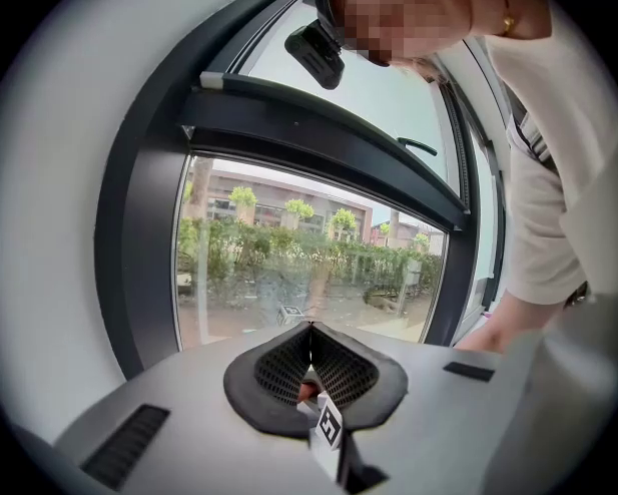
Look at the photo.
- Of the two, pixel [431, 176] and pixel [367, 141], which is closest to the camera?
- Pixel [367, 141].
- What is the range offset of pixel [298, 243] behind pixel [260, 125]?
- 14.9 cm.
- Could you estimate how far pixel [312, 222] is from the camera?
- 31.7 cm.
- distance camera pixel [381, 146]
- 23.4 cm.
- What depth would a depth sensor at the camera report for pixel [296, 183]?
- 29.2 cm.
